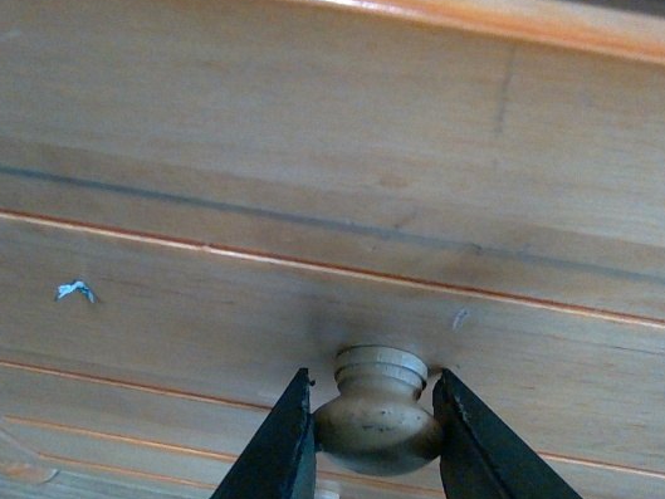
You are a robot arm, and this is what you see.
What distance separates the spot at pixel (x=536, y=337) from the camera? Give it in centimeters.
8.3 cm
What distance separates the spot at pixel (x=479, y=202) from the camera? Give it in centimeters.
6.2 cm
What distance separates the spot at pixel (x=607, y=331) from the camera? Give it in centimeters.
7.9 cm
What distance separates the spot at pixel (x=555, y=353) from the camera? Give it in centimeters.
8.6 cm
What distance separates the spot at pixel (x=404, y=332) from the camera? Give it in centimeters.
8.7 cm
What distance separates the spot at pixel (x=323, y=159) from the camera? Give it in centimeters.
6.1 cm
